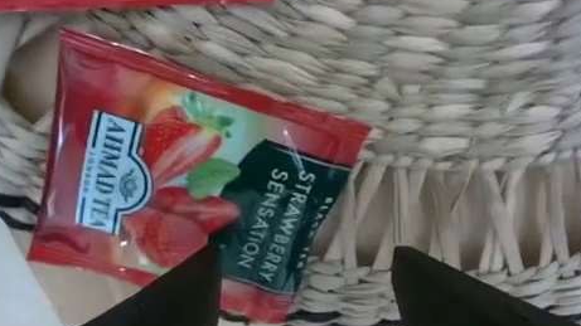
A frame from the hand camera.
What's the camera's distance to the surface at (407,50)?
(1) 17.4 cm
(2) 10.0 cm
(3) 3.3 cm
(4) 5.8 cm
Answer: (2)
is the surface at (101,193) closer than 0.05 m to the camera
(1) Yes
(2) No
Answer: (2)
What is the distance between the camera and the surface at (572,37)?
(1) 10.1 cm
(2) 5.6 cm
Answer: (1)
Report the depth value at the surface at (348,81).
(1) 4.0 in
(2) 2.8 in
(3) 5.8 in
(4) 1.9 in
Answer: (1)
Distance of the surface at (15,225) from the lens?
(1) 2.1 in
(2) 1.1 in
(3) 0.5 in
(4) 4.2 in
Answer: (4)
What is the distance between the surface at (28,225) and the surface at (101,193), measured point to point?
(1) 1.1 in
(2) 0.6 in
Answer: (1)
